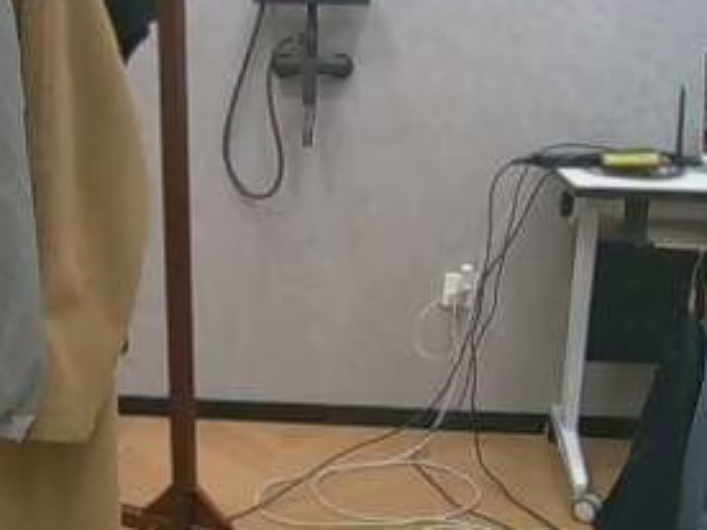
Q: distance between the garment at <682, 472> and the surface at <546, 336>?
[A] 1.8 feet [B] 2.8 feet
B
How far into the scene is the surface at <441, 188>, counting from the camera?
[A] 15.8 feet [B] 55.9 feet [C] 8.4 feet [D] 29.7 feet
C
Give me the depth of the garment at <682, 472>.
[A] 9.4 feet [B] 14.9 feet [C] 3.7 feet [D] 5.9 feet
D
Looking at this photo, what's the depth of the surface at <546, 336>?
[A] 8.6 feet [B] 5.7 feet [C] 3.8 feet
A
Tell me the distance from the viewpoint to the surface at <595, 441>.
[A] 5.0 feet [B] 2.9 feet [C] 8.7 feet
C
distance from the surface at <247, 131> to the surface at <572, 477>?
[A] 1.6 feet [B] 3.8 feet [C] 2.4 feet
B
Please tell me the depth of the surface at <475, 341> as seen from the camera.
[A] 8.6 feet [B] 4.2 feet
A
Depth reading at the surface at <572, 477>?
[A] 15.2 feet [B] 7.4 feet
B
